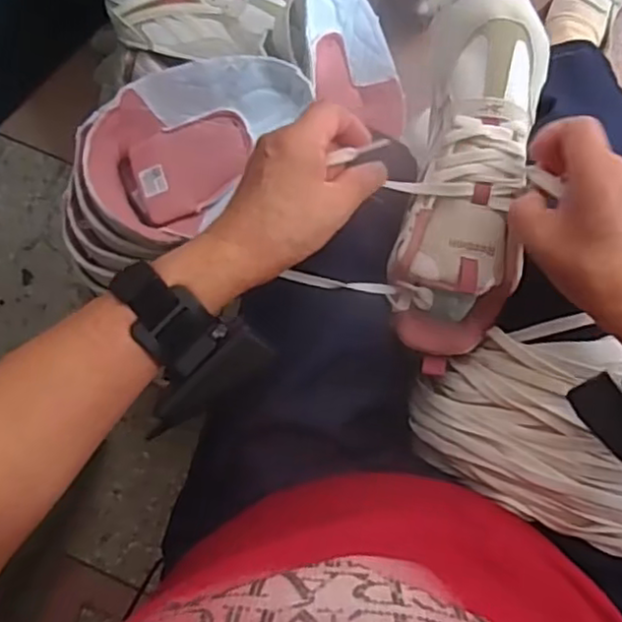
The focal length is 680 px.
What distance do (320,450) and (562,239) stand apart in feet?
0.702

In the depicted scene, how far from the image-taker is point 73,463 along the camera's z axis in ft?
1.135

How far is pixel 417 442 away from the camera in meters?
0.496

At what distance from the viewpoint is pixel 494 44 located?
0.417m

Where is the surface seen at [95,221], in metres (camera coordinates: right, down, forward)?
(-0.199, -0.084, 0.639)

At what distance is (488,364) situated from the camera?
1.510 ft

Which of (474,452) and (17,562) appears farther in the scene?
(17,562)

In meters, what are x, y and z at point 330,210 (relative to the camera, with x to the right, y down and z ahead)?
(0.011, -0.055, 0.370)

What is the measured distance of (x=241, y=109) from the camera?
2.076 ft

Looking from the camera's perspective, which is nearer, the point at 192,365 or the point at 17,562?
the point at 192,365

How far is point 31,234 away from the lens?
40.35 inches

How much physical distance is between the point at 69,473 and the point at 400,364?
0.782 ft

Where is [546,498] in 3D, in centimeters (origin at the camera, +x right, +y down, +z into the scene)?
(14.7, 11.6, 42.1)

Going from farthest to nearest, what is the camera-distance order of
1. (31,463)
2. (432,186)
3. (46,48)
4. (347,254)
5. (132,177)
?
(46,48), (132,177), (347,254), (432,186), (31,463)

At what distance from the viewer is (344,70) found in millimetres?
702

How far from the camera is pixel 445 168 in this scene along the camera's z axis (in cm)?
43.3

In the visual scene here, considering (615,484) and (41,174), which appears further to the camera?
(41,174)

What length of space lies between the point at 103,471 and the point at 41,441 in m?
0.747

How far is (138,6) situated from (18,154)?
1.382ft

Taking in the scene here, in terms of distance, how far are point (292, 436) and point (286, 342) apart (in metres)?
0.064

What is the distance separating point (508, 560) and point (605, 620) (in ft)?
0.227

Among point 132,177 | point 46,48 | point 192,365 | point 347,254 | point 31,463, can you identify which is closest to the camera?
point 31,463

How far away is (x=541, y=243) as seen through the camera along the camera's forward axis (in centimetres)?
37.3
